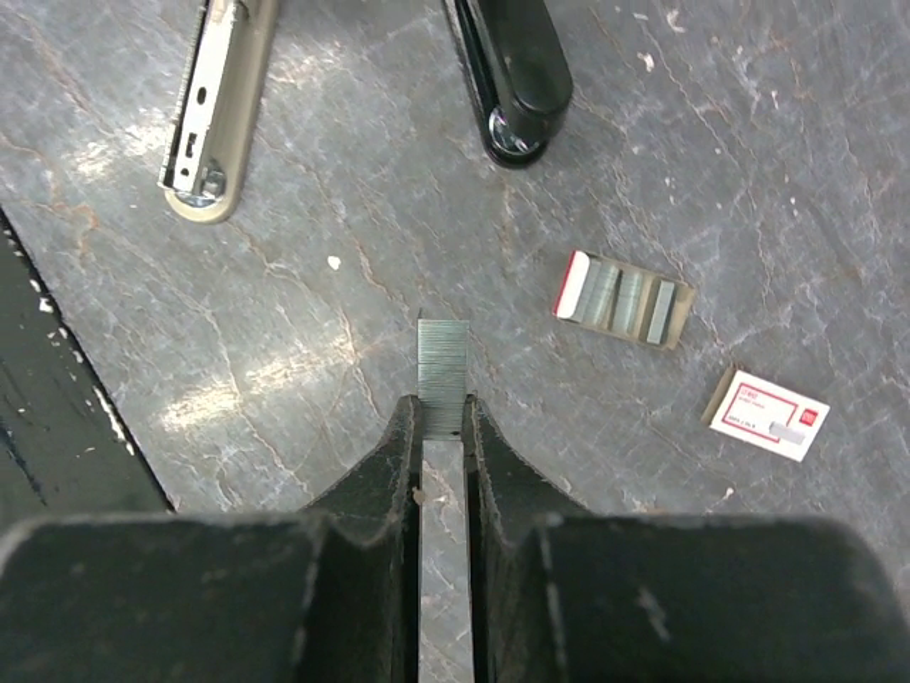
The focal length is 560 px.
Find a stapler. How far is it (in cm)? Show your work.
Pixel: (201, 177)
Opposite edges: (179, 98), (255, 115)
Size in pixels = sqrt((255 - 179)**2 + (115 - 98)**2) = 78 px
Physical size ~ 3.7 cm
Depth = focal length * physical size / size in pixels = 560 * 3.7 / 78 = 26.6 cm
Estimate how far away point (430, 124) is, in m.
0.30
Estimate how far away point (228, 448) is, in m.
0.33
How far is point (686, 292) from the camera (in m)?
0.32
